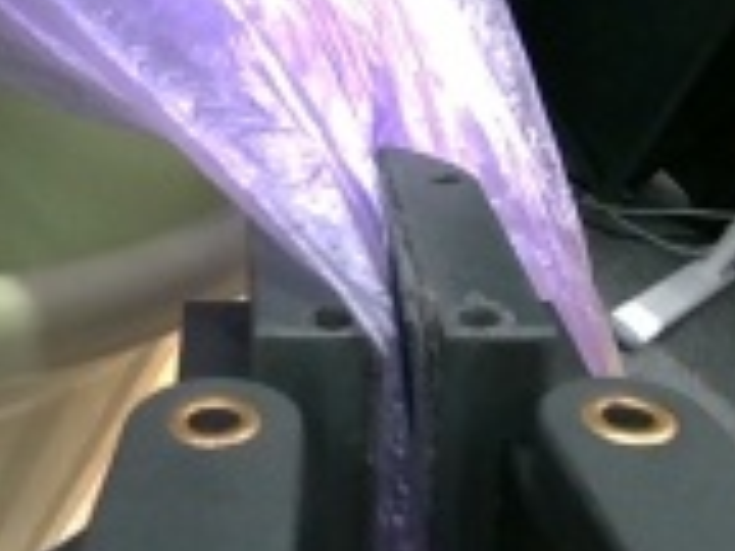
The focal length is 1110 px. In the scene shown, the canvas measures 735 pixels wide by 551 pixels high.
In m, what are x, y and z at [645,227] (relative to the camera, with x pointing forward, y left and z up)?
(2.063, -0.495, 0.093)

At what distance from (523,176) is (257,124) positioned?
3.9 cm

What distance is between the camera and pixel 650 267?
199.1 cm

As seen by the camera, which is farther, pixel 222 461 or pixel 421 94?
pixel 421 94

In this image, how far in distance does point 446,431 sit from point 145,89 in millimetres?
44

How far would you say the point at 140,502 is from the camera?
62 millimetres

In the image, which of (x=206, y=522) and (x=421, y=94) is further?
(x=421, y=94)

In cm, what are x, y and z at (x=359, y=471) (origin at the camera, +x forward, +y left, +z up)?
(8.3, 0.1, -1.4)

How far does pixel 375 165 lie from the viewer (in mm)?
105

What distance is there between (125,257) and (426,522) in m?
0.043

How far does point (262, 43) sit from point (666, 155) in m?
1.932

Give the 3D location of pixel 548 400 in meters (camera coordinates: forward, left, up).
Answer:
(0.073, -0.011, -0.008)

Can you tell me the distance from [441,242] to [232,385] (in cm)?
2.5

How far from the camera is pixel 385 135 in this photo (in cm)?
11.4

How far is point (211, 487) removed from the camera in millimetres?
63

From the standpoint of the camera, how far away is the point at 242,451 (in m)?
0.067

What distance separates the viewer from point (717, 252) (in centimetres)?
197.9

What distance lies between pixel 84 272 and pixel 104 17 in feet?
0.083

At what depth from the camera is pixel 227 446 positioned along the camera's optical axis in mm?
67

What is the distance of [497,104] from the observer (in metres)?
0.132
